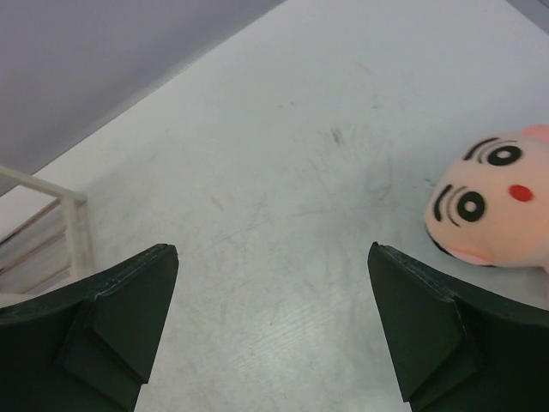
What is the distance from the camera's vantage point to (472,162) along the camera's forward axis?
0.251 metres

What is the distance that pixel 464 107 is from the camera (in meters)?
0.347

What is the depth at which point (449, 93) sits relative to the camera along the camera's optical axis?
0.358 m

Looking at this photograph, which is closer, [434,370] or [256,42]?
[434,370]

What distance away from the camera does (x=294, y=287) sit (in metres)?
0.356

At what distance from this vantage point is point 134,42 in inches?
19.92

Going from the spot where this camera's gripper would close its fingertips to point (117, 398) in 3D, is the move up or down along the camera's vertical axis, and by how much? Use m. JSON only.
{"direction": "down", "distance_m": 0.038}

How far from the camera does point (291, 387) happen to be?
325 mm

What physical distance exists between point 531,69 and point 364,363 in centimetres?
33.1

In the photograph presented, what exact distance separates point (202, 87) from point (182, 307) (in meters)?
0.315

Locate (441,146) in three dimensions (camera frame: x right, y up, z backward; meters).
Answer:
(0.173, 0.060, -0.344)

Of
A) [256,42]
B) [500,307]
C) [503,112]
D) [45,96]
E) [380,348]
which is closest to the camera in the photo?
[500,307]

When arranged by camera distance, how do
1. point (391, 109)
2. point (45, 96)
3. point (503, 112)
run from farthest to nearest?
point (45, 96) > point (391, 109) > point (503, 112)

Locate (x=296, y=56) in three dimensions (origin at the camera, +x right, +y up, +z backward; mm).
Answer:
(32, 201, -455)

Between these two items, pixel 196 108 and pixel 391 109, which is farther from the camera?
pixel 196 108

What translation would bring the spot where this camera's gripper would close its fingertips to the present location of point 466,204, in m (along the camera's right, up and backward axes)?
(0.143, 0.019, -0.094)

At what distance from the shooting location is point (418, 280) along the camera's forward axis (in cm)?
9.9

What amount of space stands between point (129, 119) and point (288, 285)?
1.243ft

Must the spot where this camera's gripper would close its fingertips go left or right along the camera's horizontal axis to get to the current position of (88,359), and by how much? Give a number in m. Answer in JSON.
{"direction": "left", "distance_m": 0.043}

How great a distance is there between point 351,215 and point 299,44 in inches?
10.05

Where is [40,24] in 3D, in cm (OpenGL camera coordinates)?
(-30.5, 23.7, -44.0)

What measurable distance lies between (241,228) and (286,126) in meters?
0.139

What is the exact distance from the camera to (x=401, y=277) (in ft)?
0.364

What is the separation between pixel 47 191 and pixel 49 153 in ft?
0.593

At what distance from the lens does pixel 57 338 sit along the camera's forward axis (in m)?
0.072

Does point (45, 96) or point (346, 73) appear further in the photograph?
point (45, 96)

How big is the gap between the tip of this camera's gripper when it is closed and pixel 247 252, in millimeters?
244
